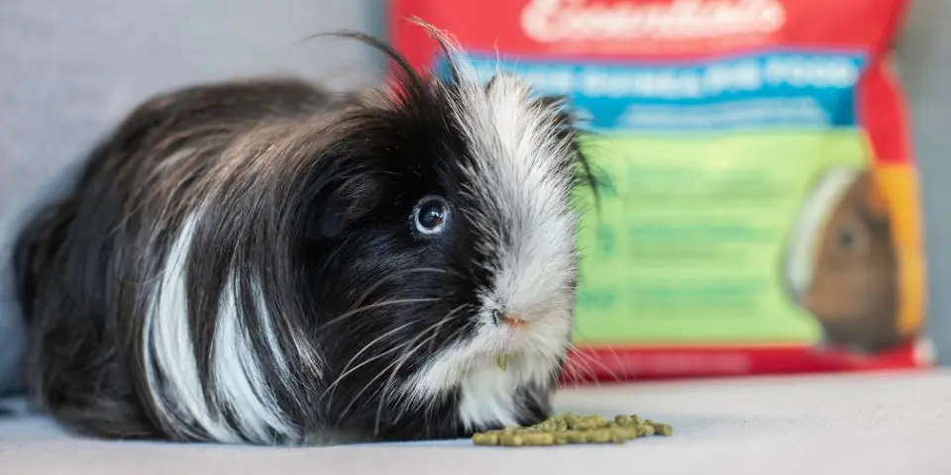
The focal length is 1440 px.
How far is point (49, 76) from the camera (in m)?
0.734
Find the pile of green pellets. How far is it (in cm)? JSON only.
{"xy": [574, 430], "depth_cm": 53.9}
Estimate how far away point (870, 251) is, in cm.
77.3
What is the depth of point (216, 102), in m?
0.656
